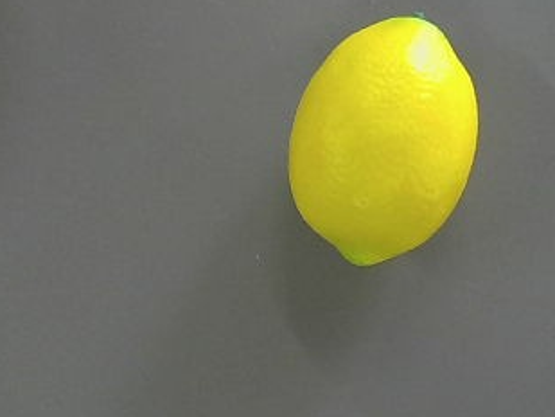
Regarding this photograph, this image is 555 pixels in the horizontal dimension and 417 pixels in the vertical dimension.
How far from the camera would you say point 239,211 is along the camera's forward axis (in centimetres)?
33.9

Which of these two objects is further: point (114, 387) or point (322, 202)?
point (114, 387)

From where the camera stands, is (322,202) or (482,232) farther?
(482,232)

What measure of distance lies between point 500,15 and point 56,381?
0.230 meters

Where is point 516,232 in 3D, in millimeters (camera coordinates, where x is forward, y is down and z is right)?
(330, 10, 95)

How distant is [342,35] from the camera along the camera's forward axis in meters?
0.341

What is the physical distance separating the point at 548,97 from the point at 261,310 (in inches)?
5.67

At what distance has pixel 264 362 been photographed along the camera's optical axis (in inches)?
13.12

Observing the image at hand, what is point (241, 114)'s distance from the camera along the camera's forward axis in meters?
0.342

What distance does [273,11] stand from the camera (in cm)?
34.4

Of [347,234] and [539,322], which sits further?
[539,322]

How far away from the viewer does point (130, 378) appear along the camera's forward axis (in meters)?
0.337

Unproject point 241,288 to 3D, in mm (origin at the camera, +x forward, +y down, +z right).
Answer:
(336, 31, -14)

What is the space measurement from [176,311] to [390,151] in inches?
4.53

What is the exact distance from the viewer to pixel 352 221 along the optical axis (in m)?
0.284

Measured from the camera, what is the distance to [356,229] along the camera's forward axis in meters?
0.286

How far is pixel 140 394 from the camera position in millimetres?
336

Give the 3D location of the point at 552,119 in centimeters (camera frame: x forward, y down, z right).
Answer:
(33.2, -3.6, 11.1)

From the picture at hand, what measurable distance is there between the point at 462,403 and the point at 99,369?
141mm

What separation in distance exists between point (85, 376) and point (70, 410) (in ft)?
0.045

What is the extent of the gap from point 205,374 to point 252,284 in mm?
39
